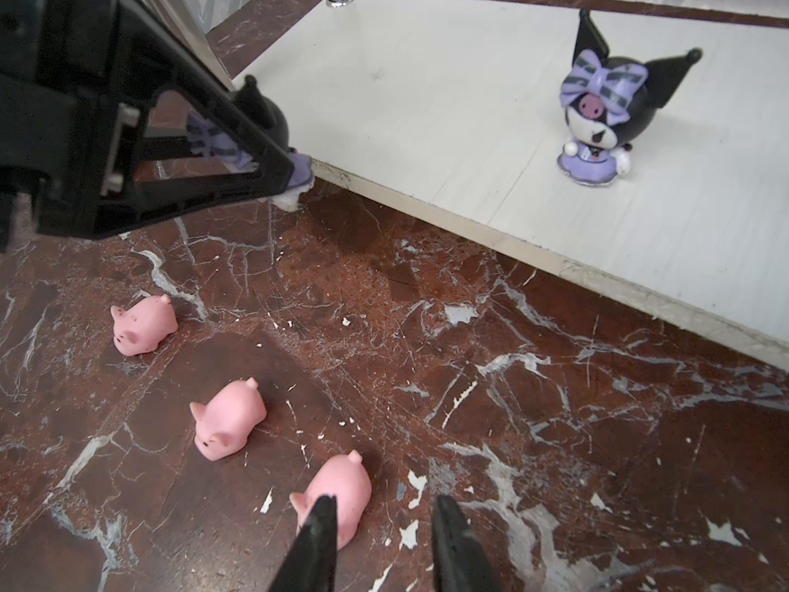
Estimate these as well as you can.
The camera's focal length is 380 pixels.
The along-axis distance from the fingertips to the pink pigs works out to 10.9 cm.
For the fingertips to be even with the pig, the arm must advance 7.2 cm.
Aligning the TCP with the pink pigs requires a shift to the left.
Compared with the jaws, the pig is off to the left.
